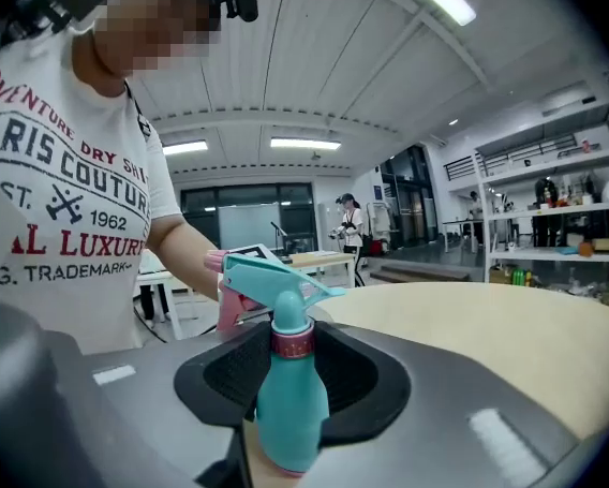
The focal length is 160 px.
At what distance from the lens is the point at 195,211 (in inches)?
146.01

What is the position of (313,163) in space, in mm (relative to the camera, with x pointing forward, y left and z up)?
(3937, -256, 2081)

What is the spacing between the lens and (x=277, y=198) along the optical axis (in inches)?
168.32

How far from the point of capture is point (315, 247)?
4618mm

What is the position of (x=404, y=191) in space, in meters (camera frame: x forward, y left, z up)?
(4.790, -3.322, 1.712)

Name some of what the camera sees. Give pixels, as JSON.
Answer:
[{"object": "pink collar", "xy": [294, 341]}]

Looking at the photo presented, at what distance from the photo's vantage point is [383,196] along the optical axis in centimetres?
475.8

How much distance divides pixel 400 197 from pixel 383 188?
0.689 metres

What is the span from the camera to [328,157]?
11.905 feet

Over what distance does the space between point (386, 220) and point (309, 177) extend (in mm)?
2503

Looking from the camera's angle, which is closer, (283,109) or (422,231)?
(283,109)

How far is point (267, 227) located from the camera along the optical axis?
13.964 ft

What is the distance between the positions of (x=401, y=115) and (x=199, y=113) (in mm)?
3177

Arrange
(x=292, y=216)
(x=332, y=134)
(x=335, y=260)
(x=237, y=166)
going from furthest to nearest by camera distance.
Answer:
1. (x=292, y=216)
2. (x=237, y=166)
3. (x=332, y=134)
4. (x=335, y=260)

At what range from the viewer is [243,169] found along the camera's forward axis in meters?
3.664

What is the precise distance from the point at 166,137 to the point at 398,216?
605.2 cm

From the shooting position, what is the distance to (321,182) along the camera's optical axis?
4282 millimetres

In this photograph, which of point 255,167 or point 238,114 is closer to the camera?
point 238,114
